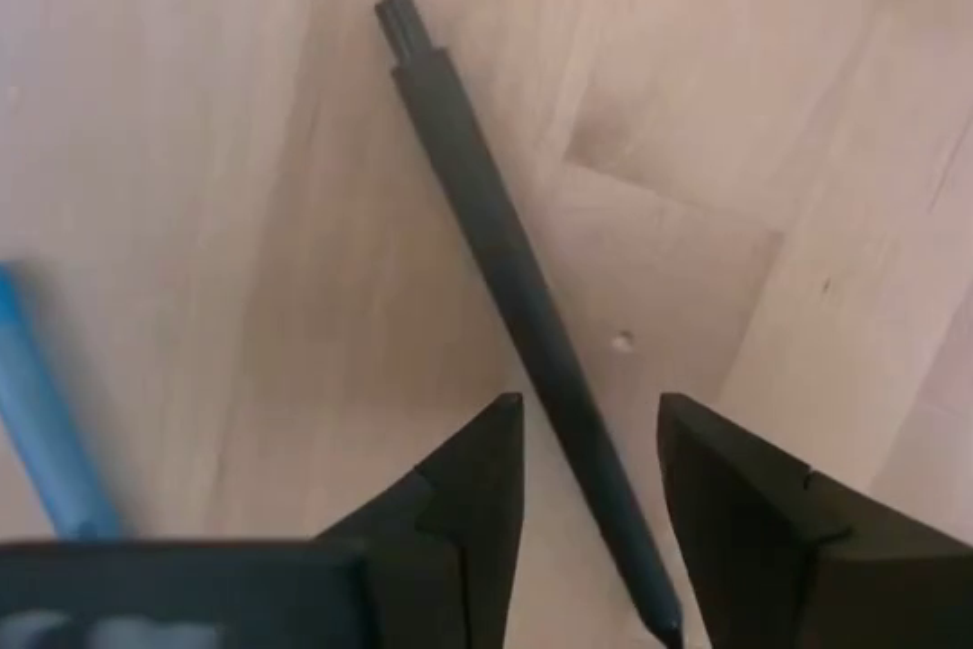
In the end effector's frame, what is the left/right and up/down move toward the thin dark pen seen at x=510, y=316?
The offset is 1 centimeter left and 2 centimeters up.
to point at the blue pen seen at x=22, y=402 how must the gripper move in left right and up down
Needs 10 centimeters left and 1 centimeter up to point at the blue pen seen at x=22, y=402.
Along the viewing direction, how far away is the blue pen seen at x=22, y=402?
The blue pen seen at x=22, y=402 sits about 10 centimeters away.
